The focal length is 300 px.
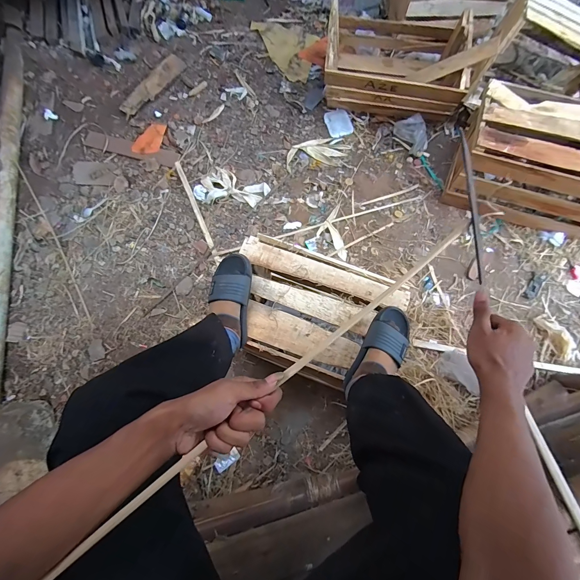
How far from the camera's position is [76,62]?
1757mm

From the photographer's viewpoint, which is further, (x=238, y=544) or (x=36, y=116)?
(x=36, y=116)

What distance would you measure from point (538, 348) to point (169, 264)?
1620 mm

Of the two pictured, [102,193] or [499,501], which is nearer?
[499,501]

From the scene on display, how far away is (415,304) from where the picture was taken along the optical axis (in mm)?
1288

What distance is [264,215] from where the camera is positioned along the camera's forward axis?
1.451m

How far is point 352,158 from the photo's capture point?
61.31 inches

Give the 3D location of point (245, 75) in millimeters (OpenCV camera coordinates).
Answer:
(-253, -1222, 1740)

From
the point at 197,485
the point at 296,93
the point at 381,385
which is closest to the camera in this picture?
the point at 381,385

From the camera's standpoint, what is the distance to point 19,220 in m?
1.463

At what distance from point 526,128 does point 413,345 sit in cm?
93.7

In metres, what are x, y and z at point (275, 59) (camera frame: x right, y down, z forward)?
(-0.086, -1.344, 1.784)

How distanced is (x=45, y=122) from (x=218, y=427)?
2173mm

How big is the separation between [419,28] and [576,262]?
4.444 ft

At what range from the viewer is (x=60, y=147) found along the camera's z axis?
1.605 m

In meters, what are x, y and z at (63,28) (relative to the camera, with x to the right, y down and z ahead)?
(-1.339, -1.547, 1.795)

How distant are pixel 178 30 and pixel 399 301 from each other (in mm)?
2137

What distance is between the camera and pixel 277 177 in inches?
59.85

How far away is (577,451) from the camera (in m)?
0.833

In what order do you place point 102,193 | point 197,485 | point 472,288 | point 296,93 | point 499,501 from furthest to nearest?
point 296,93 > point 102,193 > point 472,288 > point 197,485 > point 499,501

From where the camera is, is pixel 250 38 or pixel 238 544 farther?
pixel 250 38

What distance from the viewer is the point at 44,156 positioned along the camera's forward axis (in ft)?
5.329

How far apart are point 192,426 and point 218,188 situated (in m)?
1.354
